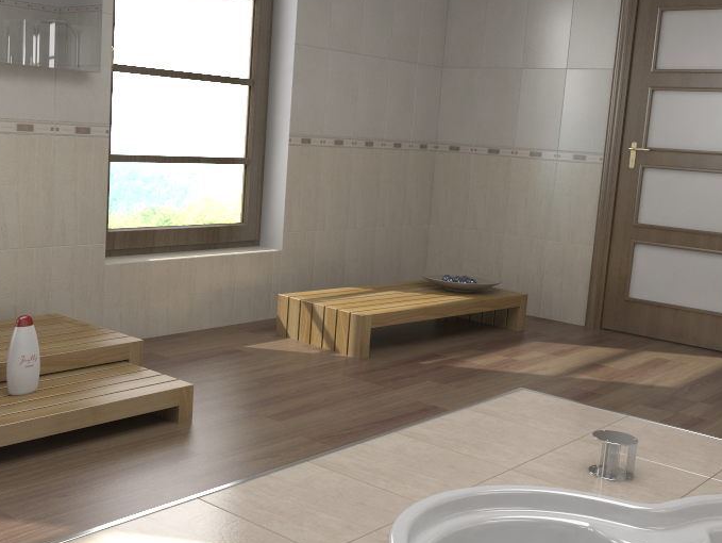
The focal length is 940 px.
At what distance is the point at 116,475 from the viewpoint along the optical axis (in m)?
2.91

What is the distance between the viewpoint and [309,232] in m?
5.65

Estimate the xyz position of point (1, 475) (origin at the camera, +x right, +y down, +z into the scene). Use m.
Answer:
(-1.10, 0.63, 2.83)

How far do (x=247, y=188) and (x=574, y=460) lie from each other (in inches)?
106

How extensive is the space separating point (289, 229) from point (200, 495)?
9.36ft

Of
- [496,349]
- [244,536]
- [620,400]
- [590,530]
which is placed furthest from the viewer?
[496,349]

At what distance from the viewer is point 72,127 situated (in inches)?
166

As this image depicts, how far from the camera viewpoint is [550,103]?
6.03 metres

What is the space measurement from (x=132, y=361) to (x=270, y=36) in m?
2.41

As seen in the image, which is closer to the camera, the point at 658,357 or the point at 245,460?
the point at 245,460

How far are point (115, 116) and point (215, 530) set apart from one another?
2.67 meters

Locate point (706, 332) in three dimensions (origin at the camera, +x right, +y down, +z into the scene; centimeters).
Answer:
(197, 35, 556)

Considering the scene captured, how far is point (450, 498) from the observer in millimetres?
2930

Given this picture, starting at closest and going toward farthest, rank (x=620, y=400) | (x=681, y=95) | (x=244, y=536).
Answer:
1. (x=244, y=536)
2. (x=620, y=400)
3. (x=681, y=95)

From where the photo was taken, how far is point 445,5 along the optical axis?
641 cm

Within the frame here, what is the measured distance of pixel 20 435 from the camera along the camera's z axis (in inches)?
115

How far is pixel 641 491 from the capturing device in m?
3.18

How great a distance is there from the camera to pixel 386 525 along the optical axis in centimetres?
272

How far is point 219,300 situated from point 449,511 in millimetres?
2508

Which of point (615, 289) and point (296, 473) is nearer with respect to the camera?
point (296, 473)

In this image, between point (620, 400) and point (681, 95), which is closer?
point (620, 400)

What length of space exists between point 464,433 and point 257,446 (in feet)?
2.72

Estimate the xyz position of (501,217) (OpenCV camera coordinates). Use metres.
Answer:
(0.92, -0.35, 6.30)
